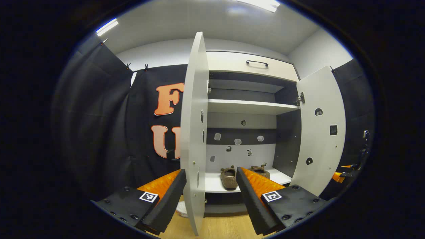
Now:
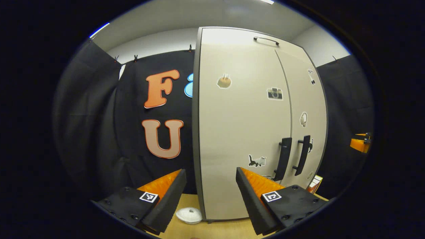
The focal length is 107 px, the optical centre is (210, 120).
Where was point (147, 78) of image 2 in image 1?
[157, 88]
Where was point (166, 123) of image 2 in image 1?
[173, 129]
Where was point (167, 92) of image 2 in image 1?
[175, 103]
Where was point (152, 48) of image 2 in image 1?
[161, 58]
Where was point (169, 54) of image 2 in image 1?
[177, 67]
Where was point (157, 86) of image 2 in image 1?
[166, 97]
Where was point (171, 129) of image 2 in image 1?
[177, 135]
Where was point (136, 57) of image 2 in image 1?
[147, 66]
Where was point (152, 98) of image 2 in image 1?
[161, 107]
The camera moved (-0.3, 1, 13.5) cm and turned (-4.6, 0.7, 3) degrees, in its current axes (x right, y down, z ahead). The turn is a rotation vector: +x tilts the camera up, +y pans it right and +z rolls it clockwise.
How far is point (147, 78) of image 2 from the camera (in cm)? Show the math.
In image 1: (157, 88)
Lens distortion: too large to triangulate
Depth ~ 74.1 cm
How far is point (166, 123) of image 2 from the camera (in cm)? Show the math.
In image 1: (173, 129)
Lens distortion: small
Corrected for the turn = (173, 129) rotated by (4.6, -0.7, -3) degrees = (172, 122)
Shift in x = 172 - 166 = 6 px, too small to triangulate
Depth ~ 73.2 cm
